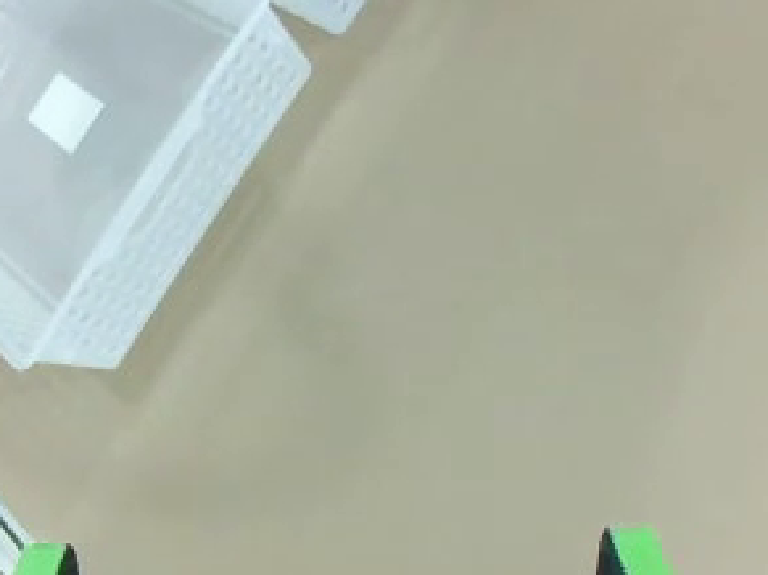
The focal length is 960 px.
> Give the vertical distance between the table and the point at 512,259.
0.0 cm
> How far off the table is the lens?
40.4 cm
